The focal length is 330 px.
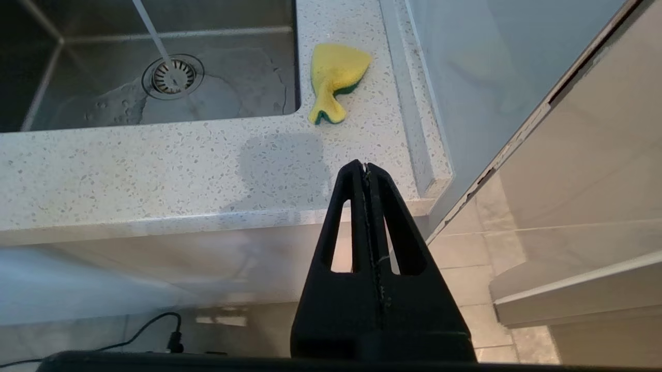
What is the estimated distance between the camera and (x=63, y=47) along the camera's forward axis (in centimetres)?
65.1

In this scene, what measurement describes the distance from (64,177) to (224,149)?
0.482 ft

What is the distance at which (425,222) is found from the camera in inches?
13.50

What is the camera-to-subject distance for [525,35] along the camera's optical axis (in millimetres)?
175

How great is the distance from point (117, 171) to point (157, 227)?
6.7cm

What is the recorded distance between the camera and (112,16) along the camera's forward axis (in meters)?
0.61

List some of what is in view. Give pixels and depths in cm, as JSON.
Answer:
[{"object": "speckled counter", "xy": [154, 170], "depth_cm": 31.4}]

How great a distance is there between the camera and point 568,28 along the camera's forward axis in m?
0.14

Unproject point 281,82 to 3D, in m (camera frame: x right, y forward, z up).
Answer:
(-0.098, 0.618, 0.196)

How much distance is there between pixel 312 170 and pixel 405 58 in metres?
0.15

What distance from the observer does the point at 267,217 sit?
304 millimetres

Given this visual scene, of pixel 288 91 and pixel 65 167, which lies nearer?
pixel 65 167

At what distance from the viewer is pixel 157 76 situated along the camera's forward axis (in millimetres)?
630

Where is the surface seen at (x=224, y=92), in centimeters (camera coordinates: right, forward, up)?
(-20.2, 61.1, 17.7)

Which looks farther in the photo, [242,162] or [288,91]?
[288,91]

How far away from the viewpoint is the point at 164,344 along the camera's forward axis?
3.046ft

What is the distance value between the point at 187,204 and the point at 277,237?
130 mm

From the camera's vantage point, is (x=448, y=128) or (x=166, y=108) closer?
(x=448, y=128)
